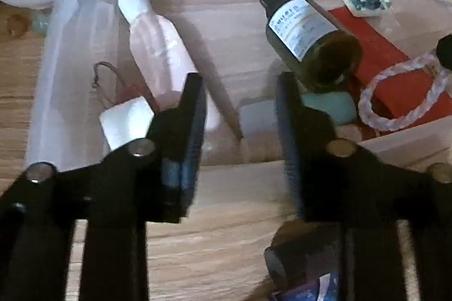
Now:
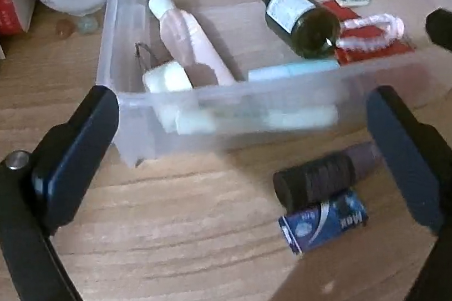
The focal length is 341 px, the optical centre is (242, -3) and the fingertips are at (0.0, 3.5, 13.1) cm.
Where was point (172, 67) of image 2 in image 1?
[138, 109]
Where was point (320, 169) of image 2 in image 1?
[324, 248]
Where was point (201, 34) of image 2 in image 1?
[181, 50]
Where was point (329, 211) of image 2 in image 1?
[328, 291]
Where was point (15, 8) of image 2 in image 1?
out of view
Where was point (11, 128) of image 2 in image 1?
out of view
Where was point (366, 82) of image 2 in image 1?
[401, 156]
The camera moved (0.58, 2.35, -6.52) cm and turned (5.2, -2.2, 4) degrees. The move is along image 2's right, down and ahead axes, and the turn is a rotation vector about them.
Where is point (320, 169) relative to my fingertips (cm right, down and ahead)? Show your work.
Same point in image 1: (324, 248)
Lens distortion: too large to triangulate
Estimated depth ≈ 17.2 cm
Right of the camera ≈ 4.4 cm
Down from the camera ≈ 9.8 cm
From the fingertips = (right, down, depth) − fingertips = (4.4, 9.8, 17.2) − (0.0, 3.5, 13.1) = (4.4, 6.3, 4.1) cm
Between the fingers? no
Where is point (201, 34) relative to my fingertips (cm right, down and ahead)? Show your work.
Same point in image 1: (181, 50)
Lens distortion: small
Without the rotation = (181, 50) rotated by (-5.2, 2.2, -4) degrees = (198, 86)
Disparity in y = 86 − 34 = 52 px
Pixels from centre = 86 − (-3) = 89 px
Depth = (focal length × move down − pixels from centre × move ahead) / disparity = (341 × 2.35 − 89 × (-6.52)) / 52 = (801.35 − (-580.28)) / 52 = 1381.63 / 52 = 26.6 cm
Right of the camera = (x − centre x) × depth / focal length = (201 − 242) × 26.6 / 341 = -3.2 cm
Down from the camera = (y − centre y) × depth / focal length = (34 − (-3)) × 26.6 / 341 = 2.9 cm
From the fingertips = (right, down, depth) − fingertips = (-3.2, 2.9, 26.6) − (0.0, 3.5, 13.1) = (-3.2, -0.6, 13.5) cm
Between the fingers? no
